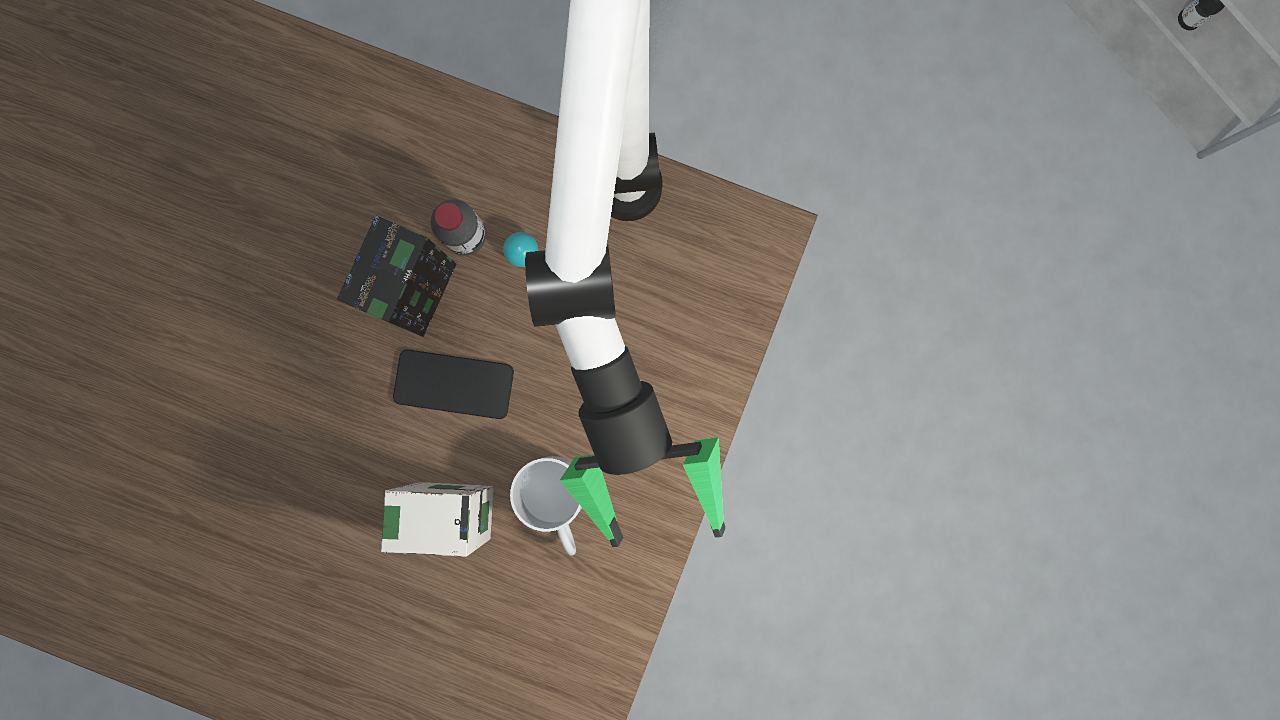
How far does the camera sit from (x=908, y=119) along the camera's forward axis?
6.800 feet

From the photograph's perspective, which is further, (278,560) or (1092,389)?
(1092,389)

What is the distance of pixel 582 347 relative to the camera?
2.874 feet

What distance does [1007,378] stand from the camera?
2037 millimetres

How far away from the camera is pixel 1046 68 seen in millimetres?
2080

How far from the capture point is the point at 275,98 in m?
1.293

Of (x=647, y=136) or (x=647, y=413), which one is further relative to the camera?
(x=647, y=136)

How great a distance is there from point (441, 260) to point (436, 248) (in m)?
0.045

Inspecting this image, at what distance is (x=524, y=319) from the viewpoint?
1.274 meters

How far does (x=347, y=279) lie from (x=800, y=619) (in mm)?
1256

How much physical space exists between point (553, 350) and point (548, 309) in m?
0.419

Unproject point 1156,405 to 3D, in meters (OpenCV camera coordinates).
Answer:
(1.031, 0.091, 2.033)

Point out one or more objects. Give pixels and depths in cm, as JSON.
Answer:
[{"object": "ball", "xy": [518, 248], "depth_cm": 123.6}, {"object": "box", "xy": [437, 518], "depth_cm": 108.5}]

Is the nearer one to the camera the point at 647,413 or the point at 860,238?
the point at 647,413

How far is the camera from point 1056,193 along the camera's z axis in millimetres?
2062

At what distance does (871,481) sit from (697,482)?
3.899ft

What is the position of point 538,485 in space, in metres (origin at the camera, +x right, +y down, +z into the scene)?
(-0.125, 0.155, 1.256)

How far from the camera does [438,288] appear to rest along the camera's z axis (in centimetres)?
124.1
